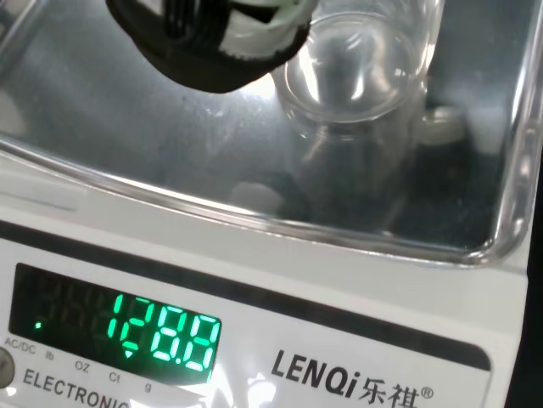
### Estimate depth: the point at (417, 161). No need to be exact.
The camera is 15cm from the point at (417, 161).

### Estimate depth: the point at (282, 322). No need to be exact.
The camera is 15cm from the point at (282, 322).

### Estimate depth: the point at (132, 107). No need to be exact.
The camera is 17cm from the point at (132, 107).

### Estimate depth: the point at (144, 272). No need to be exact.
The camera is 17cm from the point at (144, 272).

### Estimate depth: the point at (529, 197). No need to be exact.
The camera is 14cm from the point at (529, 197).

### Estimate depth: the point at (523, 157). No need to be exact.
The camera is 14cm from the point at (523, 157).

